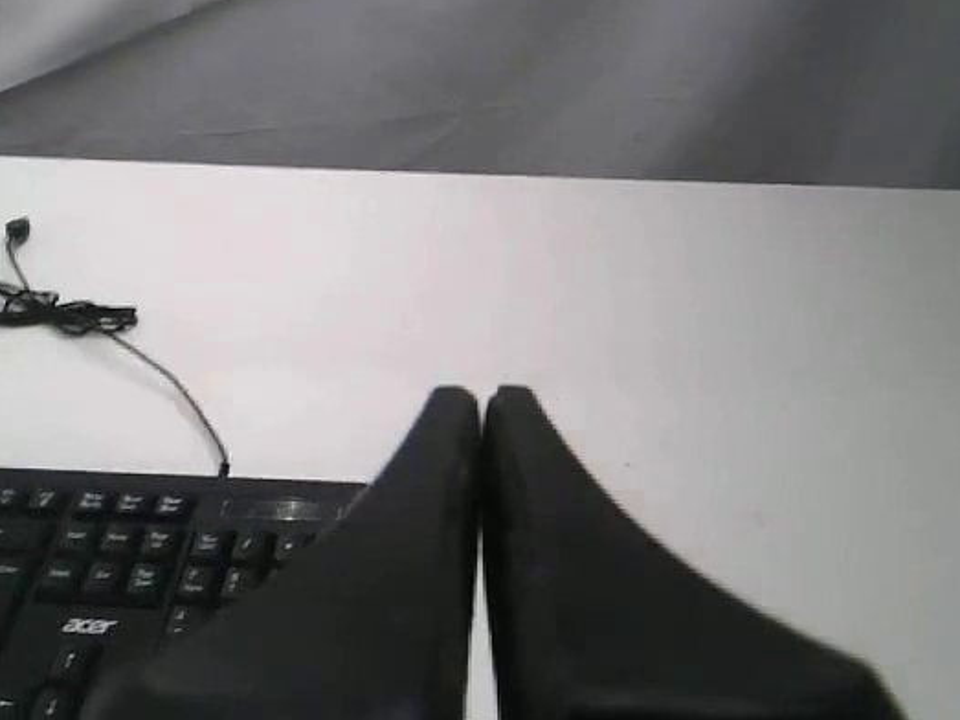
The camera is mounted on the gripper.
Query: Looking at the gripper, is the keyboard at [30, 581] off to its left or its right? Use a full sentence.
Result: The lateral correction needed for the keyboard at [30, 581] is to the left.
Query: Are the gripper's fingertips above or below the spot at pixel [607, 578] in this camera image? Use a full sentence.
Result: The gripper's fingertips appear above the spot at pixel [607, 578] in the camera image.
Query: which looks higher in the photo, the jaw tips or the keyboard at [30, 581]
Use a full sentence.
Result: In the photo, the jaw tips appear higher than the keyboard at [30, 581].
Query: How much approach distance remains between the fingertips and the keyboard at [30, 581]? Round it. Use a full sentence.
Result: The forward offset of the keyboard at [30, 581] from the gripper's fingertips along the gripper's pointing direction is 0.23 m.
